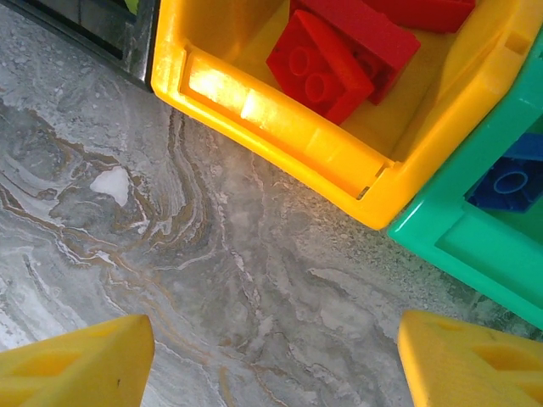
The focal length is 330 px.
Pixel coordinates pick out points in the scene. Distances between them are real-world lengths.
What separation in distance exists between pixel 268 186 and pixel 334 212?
36mm

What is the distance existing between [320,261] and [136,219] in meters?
0.094

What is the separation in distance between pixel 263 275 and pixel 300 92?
0.301ft

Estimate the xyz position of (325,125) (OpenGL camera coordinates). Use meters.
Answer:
(0.020, 0.030, -0.128)

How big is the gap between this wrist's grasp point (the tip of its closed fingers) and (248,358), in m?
0.069

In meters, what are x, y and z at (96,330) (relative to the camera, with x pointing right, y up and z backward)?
(-0.043, -0.031, -0.080)

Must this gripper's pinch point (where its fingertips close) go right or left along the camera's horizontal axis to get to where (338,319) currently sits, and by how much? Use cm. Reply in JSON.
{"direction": "right", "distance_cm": 3.0}

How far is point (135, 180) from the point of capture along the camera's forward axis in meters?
0.171

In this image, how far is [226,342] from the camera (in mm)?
153

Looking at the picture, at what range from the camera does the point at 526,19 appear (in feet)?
0.334

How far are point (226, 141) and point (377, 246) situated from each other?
0.311ft

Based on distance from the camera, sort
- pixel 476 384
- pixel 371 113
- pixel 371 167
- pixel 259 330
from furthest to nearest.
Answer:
pixel 371 113
pixel 259 330
pixel 371 167
pixel 476 384

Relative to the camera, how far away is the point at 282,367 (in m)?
0.150

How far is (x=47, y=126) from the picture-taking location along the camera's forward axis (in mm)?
178

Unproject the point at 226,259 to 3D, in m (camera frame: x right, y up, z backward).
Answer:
(-0.023, -0.027, -0.162)

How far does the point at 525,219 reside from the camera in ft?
0.539

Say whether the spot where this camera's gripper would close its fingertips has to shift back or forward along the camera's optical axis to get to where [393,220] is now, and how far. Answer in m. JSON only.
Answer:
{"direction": "forward", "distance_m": 0.041}

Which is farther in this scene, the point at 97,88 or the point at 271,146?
the point at 97,88

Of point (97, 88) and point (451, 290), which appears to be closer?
point (451, 290)

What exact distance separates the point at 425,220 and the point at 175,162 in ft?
0.403

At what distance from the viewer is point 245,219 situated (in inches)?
6.57

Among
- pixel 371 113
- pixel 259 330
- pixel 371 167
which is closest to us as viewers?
pixel 371 167

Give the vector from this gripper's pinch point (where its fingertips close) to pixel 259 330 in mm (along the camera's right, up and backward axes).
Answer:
(-7, -24, -61)

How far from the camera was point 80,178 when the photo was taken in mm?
171

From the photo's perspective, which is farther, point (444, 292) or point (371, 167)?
point (444, 292)

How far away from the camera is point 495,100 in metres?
0.098

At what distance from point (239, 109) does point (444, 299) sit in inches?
5.12
